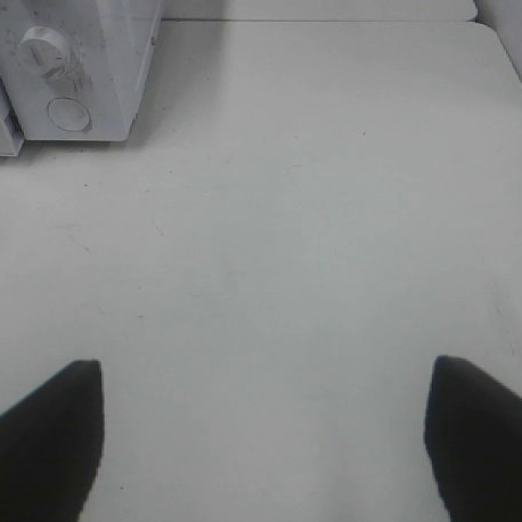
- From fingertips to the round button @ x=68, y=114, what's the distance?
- Something like 43.8 centimeters.
